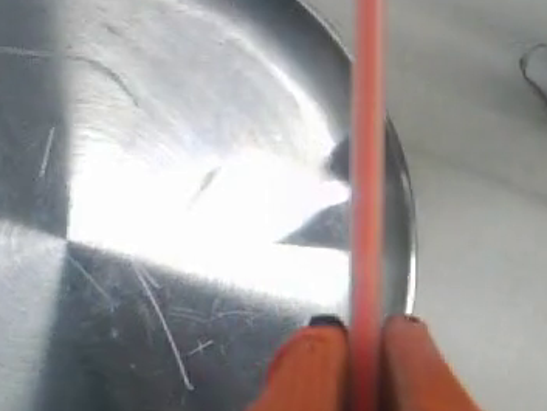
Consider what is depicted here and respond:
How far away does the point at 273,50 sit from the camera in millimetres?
305

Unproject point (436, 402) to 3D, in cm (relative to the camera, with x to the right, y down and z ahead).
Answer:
(1.9, 2.3, 8.9)

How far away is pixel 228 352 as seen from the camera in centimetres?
28.4

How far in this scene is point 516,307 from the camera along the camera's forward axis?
0.306 metres

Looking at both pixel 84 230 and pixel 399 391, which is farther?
pixel 84 230

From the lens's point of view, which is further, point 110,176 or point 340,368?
point 110,176

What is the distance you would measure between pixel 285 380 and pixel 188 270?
0.195 m

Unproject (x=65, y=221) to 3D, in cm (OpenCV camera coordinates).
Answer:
(-7.4, 0.5, 28.6)

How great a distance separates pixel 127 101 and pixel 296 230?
0.265 ft

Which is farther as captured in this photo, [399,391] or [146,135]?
[146,135]

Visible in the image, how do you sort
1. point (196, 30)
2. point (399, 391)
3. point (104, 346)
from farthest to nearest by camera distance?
point (196, 30) → point (104, 346) → point (399, 391)

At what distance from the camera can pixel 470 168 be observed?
0.315 metres

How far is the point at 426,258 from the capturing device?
0.304 meters

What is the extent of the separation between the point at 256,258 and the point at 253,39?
0.088 metres

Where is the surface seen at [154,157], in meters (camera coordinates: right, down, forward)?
(-0.045, -0.018, 0.294)

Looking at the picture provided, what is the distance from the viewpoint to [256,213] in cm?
29.5

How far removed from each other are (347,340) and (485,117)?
237 millimetres

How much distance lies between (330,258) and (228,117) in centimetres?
6.8

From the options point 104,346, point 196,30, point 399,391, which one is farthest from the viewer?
point 196,30

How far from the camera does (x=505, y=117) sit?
0.322 meters

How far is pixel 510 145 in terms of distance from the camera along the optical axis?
320 mm

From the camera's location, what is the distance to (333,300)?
0.291m

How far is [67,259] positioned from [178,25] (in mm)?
99
